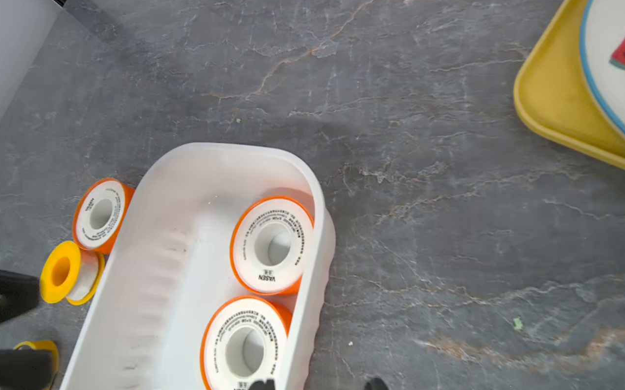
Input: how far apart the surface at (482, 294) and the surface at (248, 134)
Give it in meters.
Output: 0.240 m
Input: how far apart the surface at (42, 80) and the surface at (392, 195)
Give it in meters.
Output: 0.573 m
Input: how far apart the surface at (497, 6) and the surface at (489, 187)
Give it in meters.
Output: 0.149 m
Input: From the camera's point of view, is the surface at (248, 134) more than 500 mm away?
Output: no
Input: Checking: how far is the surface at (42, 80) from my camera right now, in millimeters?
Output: 520 mm
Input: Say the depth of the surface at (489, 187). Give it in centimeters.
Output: 22.9 cm
